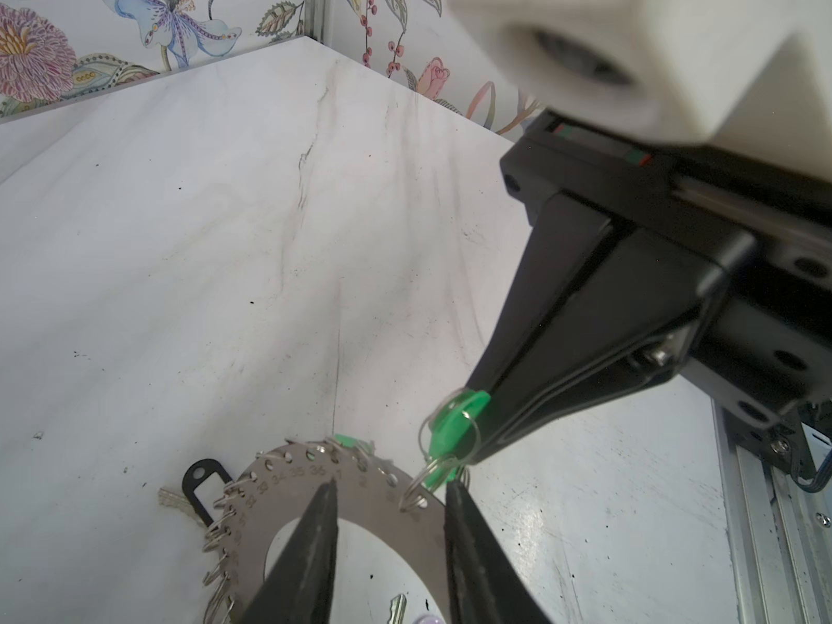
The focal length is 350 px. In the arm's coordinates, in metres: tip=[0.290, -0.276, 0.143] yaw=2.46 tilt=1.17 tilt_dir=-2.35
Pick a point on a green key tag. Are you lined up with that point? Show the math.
Green key tag: at (451, 425)
Going straight down, the gripper lands at: (367, 530)
Offset right in the picture: about 0.015 m
Offset up in the picture: about 0.018 m
Picture right, in the arm's axes = (cos(yaw), sin(yaw)) = (cos(2.46), sin(2.46)) = (-0.777, 0.630)
Picture up, in the arm's axes = (-sin(yaw), cos(yaw)) = (-0.630, -0.777)
Move = offset right * picture right + offset up * picture up = 0.015 * (-0.777, 0.630) + 0.018 * (-0.630, -0.777) = (-0.023, -0.005) m
Goal = tip + move = (0.290, -0.276) + (-0.023, -0.005) = (0.267, -0.281) m
Distance to move = sqrt((-0.023)^2 + (-0.005)^2) = 0.024 m
Lined up (within 0.02 m)? 0.024 >= 0.02, so no
